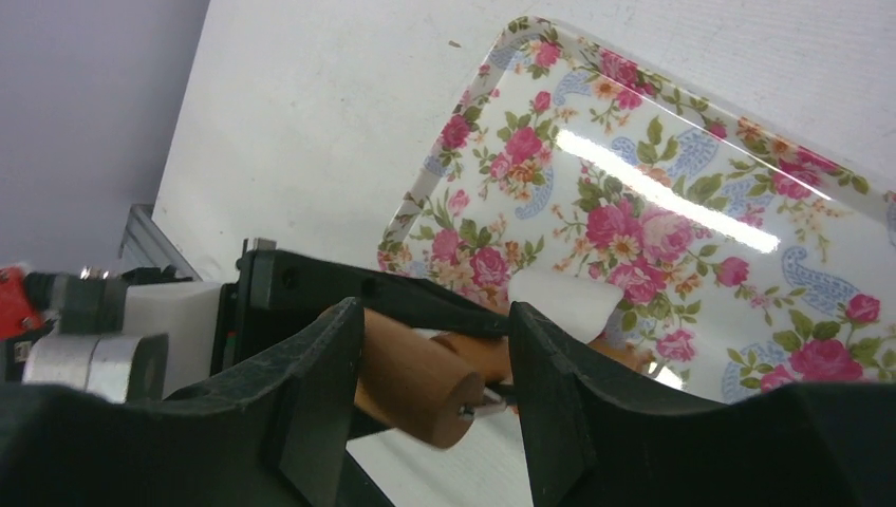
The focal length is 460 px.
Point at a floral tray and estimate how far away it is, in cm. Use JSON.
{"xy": [595, 176], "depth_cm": 28.2}
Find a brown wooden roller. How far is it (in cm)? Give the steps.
Pixel: (418, 382)
Endpoints: (389, 424), (430, 341)
Size in the image = √((430 - 389)² + (424 - 341)²) = 93 px
True size ≈ 2.8 cm
Depth = focal length · true size / size in the image = 460 · 2.8 / 93 = 13.8 cm
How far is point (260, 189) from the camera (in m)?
0.484
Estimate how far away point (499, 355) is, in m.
0.191
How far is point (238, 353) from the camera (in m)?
0.162
